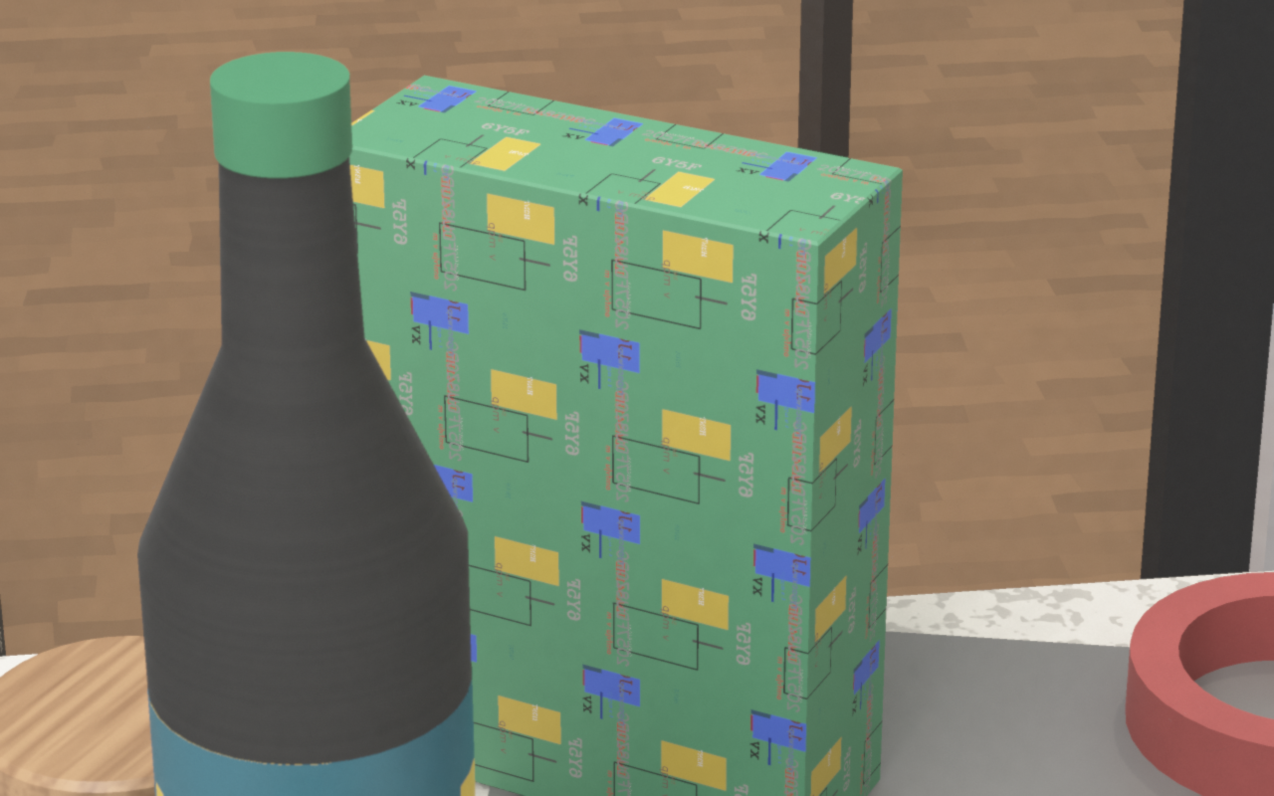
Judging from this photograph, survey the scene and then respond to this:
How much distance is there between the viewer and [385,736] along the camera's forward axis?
0.79 m

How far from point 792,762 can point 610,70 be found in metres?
3.14

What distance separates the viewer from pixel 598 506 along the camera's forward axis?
0.98 meters

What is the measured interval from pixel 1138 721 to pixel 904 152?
2833 mm

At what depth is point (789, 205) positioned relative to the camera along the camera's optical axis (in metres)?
0.93

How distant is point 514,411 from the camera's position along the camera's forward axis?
0.98m

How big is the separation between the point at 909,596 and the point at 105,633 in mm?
1881

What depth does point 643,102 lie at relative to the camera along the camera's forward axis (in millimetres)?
3996

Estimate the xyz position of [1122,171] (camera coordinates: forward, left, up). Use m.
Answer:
(3.818, -0.533, 0.249)

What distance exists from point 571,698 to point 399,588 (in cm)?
24.7

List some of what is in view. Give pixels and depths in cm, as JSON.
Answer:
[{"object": "bottle", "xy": [302, 499], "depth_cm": 76.5}]

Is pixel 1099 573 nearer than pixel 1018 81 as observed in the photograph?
Yes

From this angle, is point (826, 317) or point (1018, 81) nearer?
point (826, 317)

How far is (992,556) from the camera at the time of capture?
120.47 inches

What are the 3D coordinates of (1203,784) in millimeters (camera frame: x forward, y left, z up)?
(1038, -169, -116)

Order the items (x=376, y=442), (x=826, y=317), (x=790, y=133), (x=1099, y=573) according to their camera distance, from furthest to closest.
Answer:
(x=790, y=133) → (x=1099, y=573) → (x=826, y=317) → (x=376, y=442)

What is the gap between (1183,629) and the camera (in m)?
1.08

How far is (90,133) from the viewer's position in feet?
12.85
